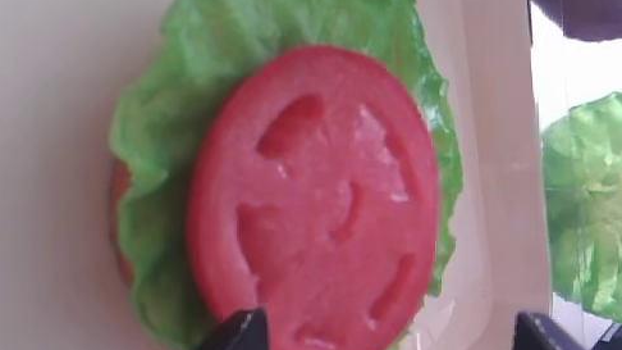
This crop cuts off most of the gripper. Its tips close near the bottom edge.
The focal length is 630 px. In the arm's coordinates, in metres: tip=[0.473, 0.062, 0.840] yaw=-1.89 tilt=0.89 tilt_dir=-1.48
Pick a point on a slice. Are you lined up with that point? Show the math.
Slice: at (314, 204)
Going straight down, the gripper lands at: (284, 310)
Offset right in the image ~ 0.009 m
Offset up in the image ~ 0.023 m
Image right, in the arm's axes = (cos(yaw), sin(yaw)) = (cos(-1.89), sin(-1.89)) = (-0.314, -0.949)
Image up, in the arm's axes = (-sin(yaw), cos(yaw)) = (0.949, -0.314)
Move = offset right * image right + offset up * image up = 0.009 * (-0.314, -0.949) + 0.023 * (0.949, -0.314) = (0.019, -0.016) m
Target = tip + move = (0.473, 0.062) + (0.019, -0.016) = (0.492, 0.046) m
Length of the move = sqrt(0.019**2 + (-0.016)**2) = 0.025 m
Lined up (within 0.02 m)? 0.025 >= 0.02, so no
